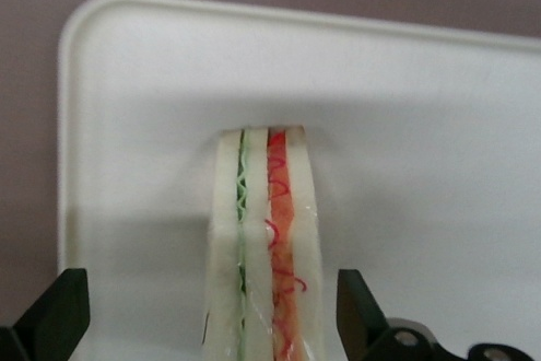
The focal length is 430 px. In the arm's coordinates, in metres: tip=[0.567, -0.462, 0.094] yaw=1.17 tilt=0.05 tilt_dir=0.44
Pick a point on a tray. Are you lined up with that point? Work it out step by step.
Tray: pixel (453, 138)
Spot straight below the gripper: (219, 231)
Error right in the image ≈ 0.135 m
Error up in the image ≈ 0.035 m
Image right, in the arm's axes = (cos(yaw), sin(yaw)) = (cos(1.17), sin(1.17)) = (0.390, 0.921)
Image up, in the arm's axes = (-sin(yaw), cos(yaw)) = (-0.921, 0.390)
Move = error right * image right + error up * image up = 0.135 * (0.390, 0.921) + 0.035 * (-0.921, 0.390) = (0.020, 0.138) m
New position = tip + move = (0.567, -0.462) + (0.020, 0.138) = (0.587, -0.324) m
Distance to move = sqrt(0.020^2 + 0.138^2) = 0.139 m
Lined up (within 0.02 m)? 0.139 >= 0.02, so no
